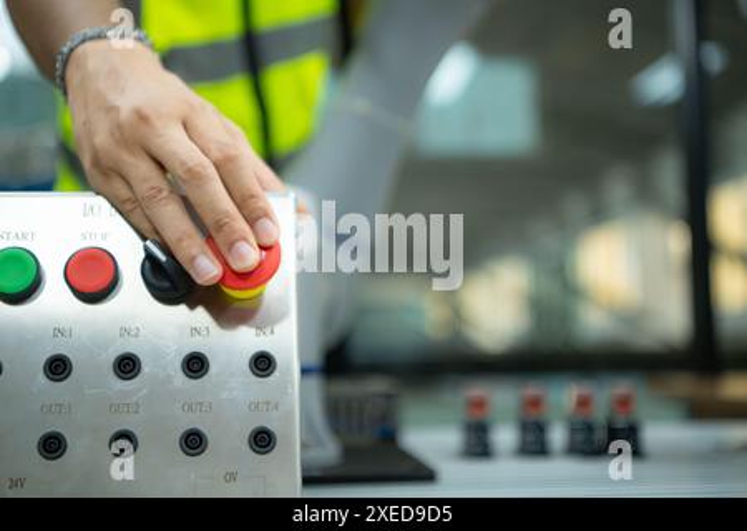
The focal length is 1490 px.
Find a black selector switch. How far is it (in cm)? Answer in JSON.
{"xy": [165, 276], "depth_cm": 82.3}
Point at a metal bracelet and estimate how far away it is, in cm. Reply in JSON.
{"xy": [88, 37], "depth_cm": 93.1}
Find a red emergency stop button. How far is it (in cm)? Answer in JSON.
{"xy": [249, 277], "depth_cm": 82.2}
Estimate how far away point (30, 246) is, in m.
0.827
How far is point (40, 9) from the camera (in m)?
0.970
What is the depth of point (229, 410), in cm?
81.3
